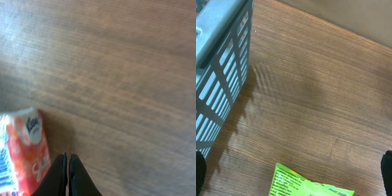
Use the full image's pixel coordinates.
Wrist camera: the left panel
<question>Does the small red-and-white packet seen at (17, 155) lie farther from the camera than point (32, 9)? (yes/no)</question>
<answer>no</answer>
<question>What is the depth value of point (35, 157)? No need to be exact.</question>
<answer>Looks like 11 centimetres.</answer>
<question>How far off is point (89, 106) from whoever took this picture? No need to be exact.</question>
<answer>15 centimetres from the camera.</answer>
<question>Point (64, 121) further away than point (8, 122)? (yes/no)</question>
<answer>yes</answer>
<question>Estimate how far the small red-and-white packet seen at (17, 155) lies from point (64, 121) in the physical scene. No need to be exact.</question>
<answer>It's about 6 centimetres.</answer>
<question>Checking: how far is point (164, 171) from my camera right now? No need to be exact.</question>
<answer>Around 15 centimetres.</answer>
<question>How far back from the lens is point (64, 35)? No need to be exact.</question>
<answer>Maybe 15 centimetres.</answer>
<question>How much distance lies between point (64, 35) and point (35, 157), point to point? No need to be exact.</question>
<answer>I'd say 10 centimetres.</answer>
